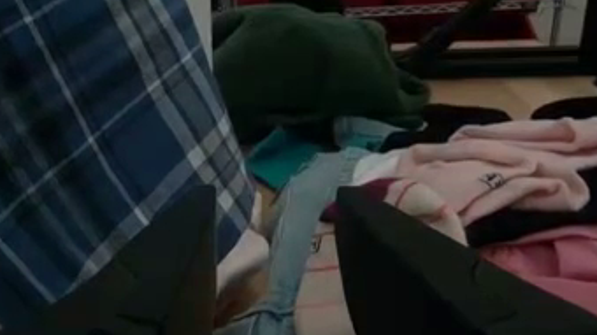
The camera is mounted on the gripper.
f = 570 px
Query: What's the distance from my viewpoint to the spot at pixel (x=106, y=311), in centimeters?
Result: Approximately 6.1 cm.
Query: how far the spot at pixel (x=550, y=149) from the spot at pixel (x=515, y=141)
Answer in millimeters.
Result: Straight line: 19 mm.
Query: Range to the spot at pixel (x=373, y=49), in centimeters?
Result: 51.2 cm or so.
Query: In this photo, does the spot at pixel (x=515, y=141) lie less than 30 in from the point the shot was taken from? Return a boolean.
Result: true
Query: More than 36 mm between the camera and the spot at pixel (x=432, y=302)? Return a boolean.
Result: true
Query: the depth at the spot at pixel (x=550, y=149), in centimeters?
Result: Looks like 25.8 cm.
